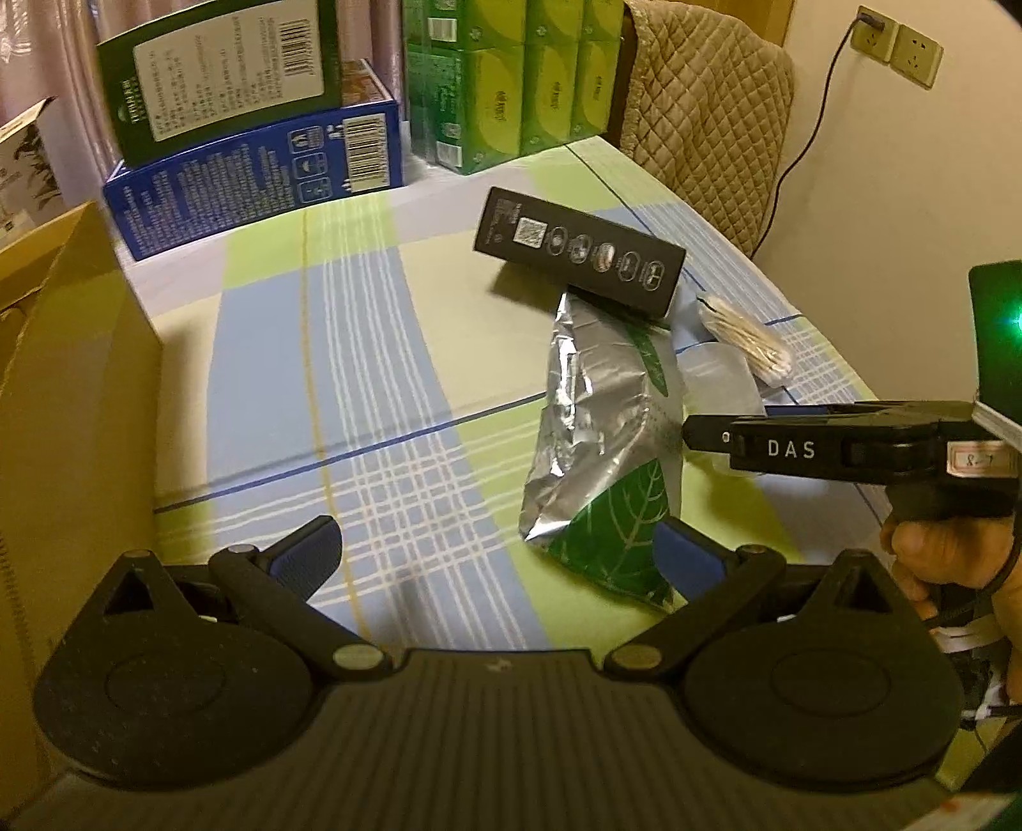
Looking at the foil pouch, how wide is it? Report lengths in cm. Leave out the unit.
7.5

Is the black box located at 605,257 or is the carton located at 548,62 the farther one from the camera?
carton

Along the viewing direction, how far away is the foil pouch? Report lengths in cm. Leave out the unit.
19.9

